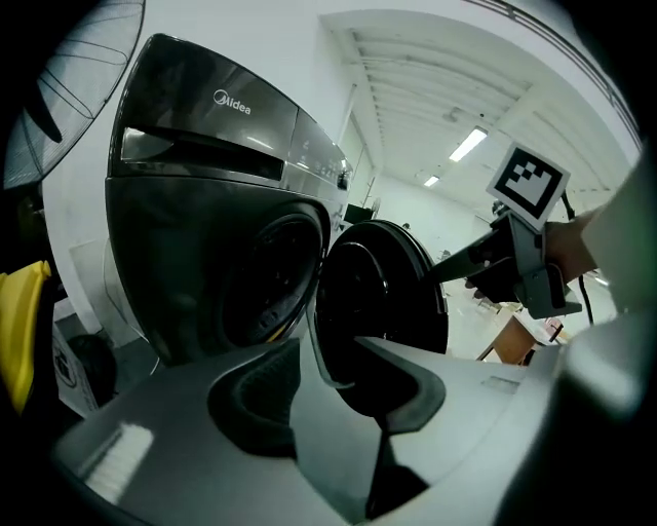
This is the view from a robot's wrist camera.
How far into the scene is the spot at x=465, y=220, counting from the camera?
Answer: 430 centimeters
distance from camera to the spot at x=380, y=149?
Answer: 339 centimeters
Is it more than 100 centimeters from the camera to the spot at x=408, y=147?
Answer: yes
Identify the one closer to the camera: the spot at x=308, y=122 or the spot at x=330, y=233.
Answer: the spot at x=308, y=122
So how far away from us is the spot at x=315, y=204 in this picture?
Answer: 33 centimeters
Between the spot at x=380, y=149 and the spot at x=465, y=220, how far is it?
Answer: 390 centimeters
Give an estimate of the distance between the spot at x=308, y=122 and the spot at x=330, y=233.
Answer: 32 centimeters
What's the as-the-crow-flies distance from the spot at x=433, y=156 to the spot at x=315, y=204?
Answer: 407 centimeters
